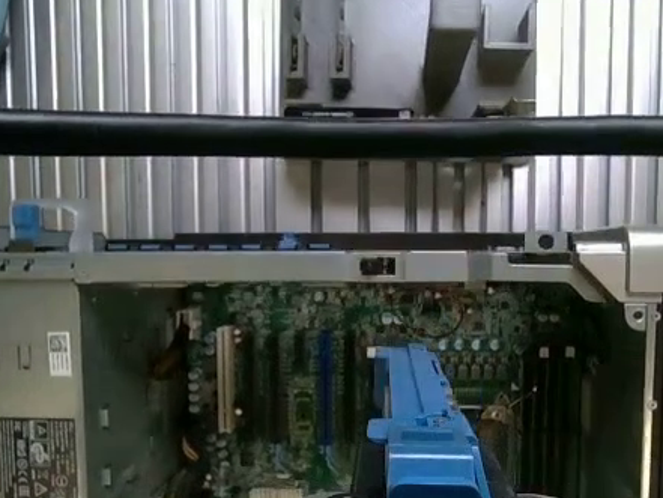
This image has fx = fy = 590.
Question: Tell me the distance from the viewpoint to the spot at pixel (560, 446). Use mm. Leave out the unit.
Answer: 460

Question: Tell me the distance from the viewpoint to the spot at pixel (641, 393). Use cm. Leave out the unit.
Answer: 32.0

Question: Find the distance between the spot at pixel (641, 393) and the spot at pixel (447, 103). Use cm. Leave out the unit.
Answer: 27.3

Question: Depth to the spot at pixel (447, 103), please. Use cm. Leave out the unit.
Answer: 48.6

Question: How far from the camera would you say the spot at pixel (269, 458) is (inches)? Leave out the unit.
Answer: 19.3

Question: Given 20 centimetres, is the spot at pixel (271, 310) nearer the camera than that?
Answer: No.

